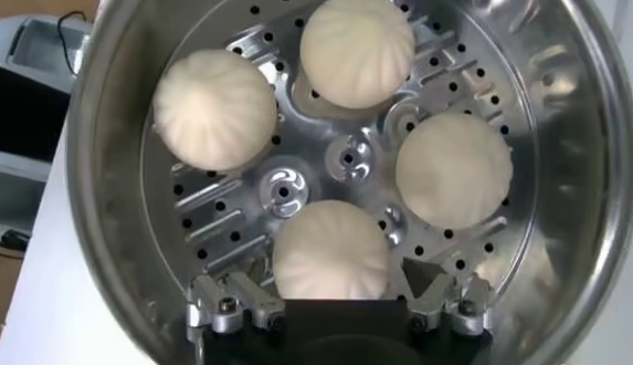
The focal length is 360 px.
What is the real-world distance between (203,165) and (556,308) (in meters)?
0.22

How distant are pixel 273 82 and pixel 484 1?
157mm

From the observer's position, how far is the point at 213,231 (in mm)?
249

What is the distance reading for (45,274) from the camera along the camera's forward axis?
0.38m

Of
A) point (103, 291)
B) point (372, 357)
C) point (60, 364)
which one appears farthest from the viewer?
point (60, 364)

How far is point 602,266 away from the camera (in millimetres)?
188

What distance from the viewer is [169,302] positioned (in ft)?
0.72

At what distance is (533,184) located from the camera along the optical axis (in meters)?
0.25

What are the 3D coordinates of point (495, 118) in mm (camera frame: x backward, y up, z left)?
(-258, 46, -129)

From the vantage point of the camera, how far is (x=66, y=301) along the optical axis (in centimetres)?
37.8

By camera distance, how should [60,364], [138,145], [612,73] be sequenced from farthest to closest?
[60,364] > [138,145] > [612,73]

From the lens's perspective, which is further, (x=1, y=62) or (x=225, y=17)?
(x=1, y=62)

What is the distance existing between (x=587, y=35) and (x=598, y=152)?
6.5 cm

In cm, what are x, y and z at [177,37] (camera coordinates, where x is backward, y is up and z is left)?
(-23.9, 9.6, 9.3)

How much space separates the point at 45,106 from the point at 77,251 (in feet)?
1.91

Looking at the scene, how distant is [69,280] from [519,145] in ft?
1.46

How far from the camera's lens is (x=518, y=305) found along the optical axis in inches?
8.75

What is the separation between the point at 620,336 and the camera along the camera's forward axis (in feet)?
1.16

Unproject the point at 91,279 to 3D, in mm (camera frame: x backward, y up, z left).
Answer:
(-382, -102, 239)

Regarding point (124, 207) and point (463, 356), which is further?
point (124, 207)

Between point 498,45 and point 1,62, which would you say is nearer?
point 498,45

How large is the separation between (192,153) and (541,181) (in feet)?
0.76

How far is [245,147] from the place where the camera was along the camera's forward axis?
0.22m
